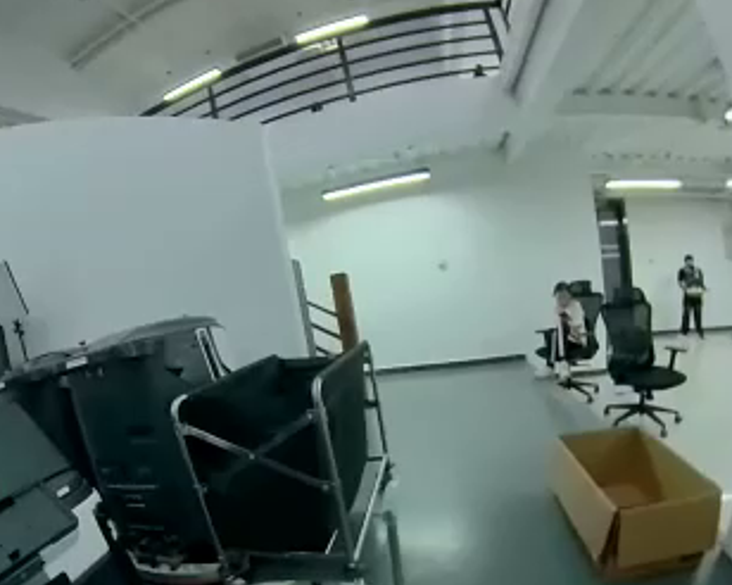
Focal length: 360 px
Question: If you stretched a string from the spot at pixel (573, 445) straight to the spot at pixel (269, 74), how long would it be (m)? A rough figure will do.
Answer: 4.0

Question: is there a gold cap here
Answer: Nope.

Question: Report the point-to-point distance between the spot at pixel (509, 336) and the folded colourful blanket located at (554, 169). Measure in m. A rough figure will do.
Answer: Not visible.

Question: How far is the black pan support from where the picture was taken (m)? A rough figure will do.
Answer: No black pan support visible.

